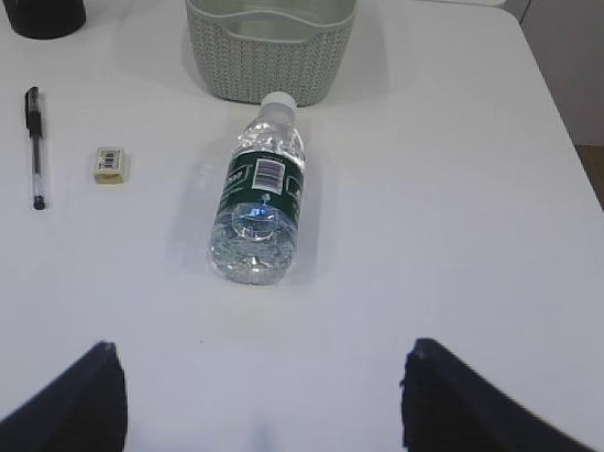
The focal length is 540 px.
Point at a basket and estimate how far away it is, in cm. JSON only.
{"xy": [256, 48], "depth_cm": 46.2}
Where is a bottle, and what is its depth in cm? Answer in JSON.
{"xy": [254, 231], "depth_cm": 36.0}
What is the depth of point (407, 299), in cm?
39.3
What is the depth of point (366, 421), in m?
0.336
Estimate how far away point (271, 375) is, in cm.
35.1
